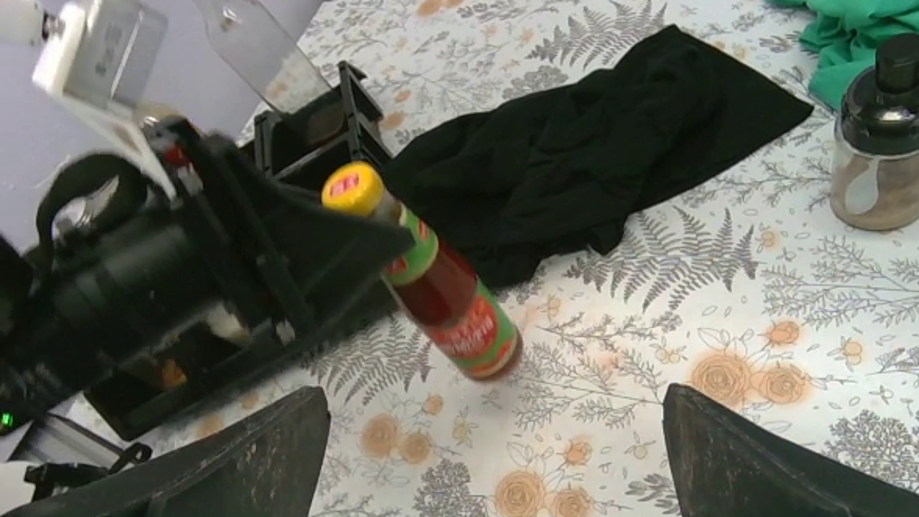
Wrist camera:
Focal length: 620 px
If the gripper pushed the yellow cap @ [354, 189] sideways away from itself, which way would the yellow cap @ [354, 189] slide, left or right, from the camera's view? left
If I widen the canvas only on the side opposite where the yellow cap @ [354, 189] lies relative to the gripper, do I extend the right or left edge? right
